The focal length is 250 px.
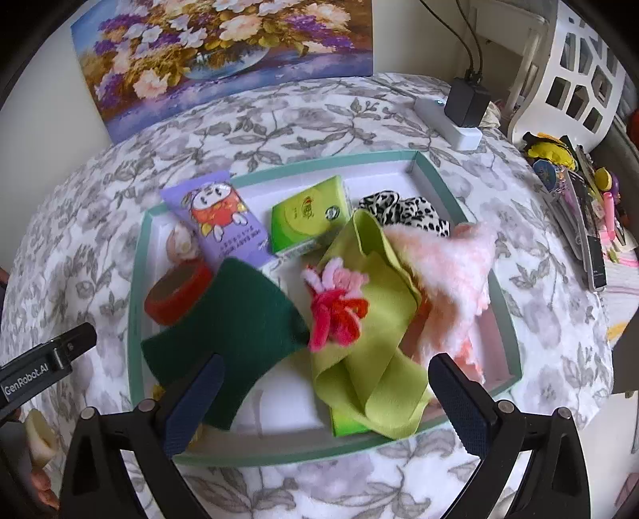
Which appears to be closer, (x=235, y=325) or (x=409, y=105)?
(x=235, y=325)

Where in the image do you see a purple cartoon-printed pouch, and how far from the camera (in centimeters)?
(217, 218), 16.9 centimeters

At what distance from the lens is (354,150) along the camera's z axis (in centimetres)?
26.0

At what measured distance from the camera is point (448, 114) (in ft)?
0.82

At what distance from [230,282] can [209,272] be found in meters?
0.03

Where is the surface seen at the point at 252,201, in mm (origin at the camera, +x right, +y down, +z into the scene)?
(-71, -81, 230)

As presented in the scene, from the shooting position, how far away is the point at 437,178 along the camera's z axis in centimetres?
20.5

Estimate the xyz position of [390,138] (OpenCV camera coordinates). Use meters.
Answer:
(0.087, -0.184, 0.271)

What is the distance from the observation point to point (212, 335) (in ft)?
0.42

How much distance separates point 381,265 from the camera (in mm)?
146

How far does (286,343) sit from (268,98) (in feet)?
1.33

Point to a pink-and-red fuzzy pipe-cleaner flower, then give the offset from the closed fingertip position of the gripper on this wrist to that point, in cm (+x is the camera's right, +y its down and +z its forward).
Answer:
(335, 306), offset (0.5, -2.3, 0.5)

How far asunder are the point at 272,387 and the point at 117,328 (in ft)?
0.59

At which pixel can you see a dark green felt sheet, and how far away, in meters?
(231, 323), 0.135 meters

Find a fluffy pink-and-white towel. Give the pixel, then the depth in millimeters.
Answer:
(451, 276), 117 millimeters

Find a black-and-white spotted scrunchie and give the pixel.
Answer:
(407, 210)

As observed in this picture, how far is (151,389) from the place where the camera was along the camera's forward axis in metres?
0.16

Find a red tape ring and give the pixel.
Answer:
[177, 294]

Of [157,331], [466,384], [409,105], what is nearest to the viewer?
[466,384]

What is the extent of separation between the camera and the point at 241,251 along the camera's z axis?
0.18 m

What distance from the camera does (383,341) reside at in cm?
14.0

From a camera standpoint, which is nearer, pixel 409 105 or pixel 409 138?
pixel 409 138

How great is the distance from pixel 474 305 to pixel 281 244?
0.452 feet
